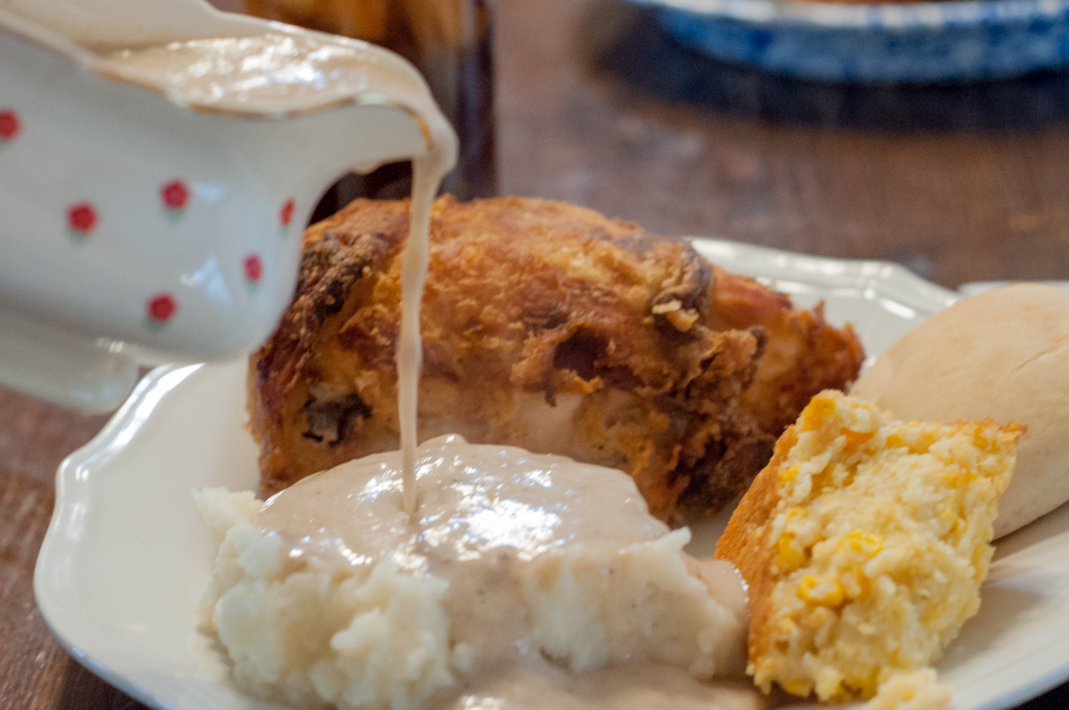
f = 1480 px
quick check: the point at (667, 300) or the point at (62, 376) closer to cam?
=> the point at (62, 376)
Could you tell me how far apart the point at (62, 376) and the fried chicken piece at (543, 351) really are? (in mm) Spell it out.
=> one hundred thirteen millimetres
How far away from the viewer does the fried chicken piece sit? (in mm) Spell it out.
=> three hundred thirty-eight millimetres
From the point at (482, 376), how far is the point at (140, 473)? (in mm) Spell it out.
=> eighty-six millimetres
How far away from the viewer does the point at (482, 376) sit? (in mm) Spell it out.
=> three hundred forty-three millimetres
